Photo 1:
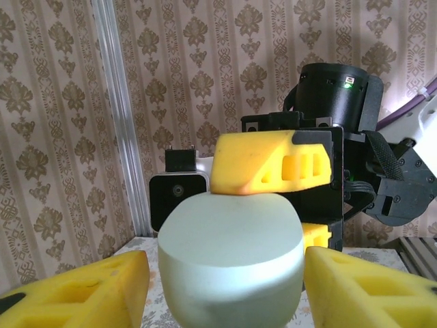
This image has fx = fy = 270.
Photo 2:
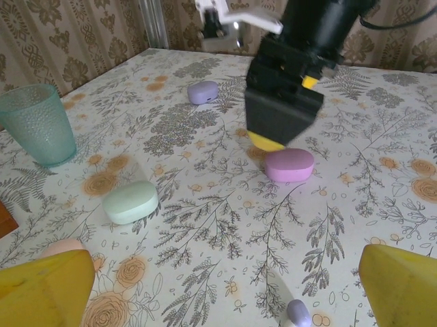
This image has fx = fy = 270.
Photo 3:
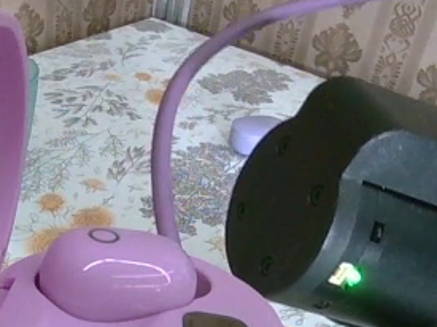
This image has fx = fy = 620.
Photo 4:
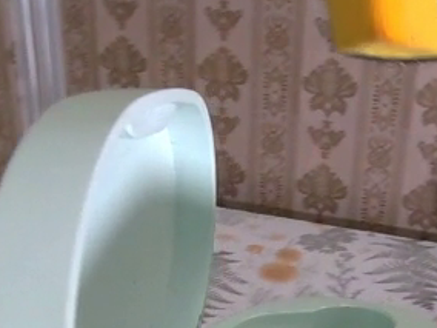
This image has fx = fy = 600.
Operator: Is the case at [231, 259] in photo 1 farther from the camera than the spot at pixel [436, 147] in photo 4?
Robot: No.
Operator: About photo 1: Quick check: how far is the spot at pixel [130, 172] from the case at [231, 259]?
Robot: 81.2 cm.
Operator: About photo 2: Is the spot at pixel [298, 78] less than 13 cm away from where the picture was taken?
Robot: No.
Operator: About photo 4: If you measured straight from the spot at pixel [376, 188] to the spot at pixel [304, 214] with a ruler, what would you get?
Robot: 10.8 cm.
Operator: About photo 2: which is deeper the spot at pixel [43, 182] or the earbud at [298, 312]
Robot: The spot at pixel [43, 182].
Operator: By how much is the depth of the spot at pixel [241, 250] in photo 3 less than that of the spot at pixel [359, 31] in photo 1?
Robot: 38.0 cm.
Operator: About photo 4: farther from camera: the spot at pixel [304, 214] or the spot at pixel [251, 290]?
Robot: The spot at pixel [304, 214].
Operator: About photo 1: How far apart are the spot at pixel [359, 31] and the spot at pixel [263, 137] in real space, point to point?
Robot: 62.9 cm.
